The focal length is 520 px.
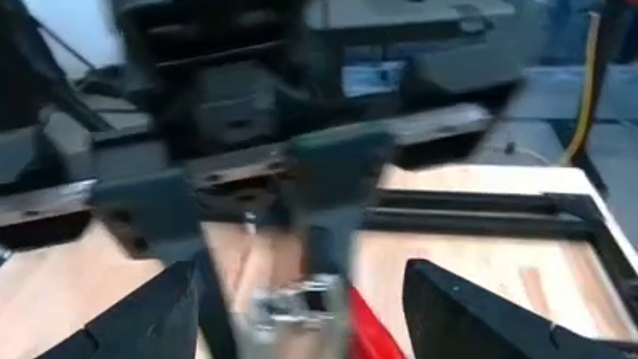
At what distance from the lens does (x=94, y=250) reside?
655 mm

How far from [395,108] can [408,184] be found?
0.62 metres

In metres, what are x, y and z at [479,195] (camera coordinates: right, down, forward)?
(0.216, 0.022, 0.737)

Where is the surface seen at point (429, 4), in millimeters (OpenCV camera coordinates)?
(239, -388, 1188)

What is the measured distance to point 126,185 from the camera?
144mm

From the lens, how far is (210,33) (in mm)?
141

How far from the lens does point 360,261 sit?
639 mm

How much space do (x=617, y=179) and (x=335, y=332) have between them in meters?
2.72

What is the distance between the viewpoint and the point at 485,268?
24.71 inches

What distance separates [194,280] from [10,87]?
0.67 meters

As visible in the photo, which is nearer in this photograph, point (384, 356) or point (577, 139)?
point (384, 356)

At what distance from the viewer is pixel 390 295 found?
1.924ft

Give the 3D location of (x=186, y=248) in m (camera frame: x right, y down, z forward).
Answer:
(-0.040, 0.021, 0.152)

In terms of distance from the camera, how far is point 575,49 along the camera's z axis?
147.85 inches

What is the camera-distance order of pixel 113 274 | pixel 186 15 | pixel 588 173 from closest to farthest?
pixel 186 15 → pixel 113 274 → pixel 588 173

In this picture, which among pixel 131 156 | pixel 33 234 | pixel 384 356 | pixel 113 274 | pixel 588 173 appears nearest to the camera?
pixel 131 156

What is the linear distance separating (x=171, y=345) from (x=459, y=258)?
1.958 ft

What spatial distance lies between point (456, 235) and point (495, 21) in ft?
2.12

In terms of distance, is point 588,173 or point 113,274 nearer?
point 113,274

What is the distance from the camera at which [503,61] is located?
6.64 inches

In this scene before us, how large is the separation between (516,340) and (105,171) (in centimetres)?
11.9

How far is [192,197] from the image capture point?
0.15 meters
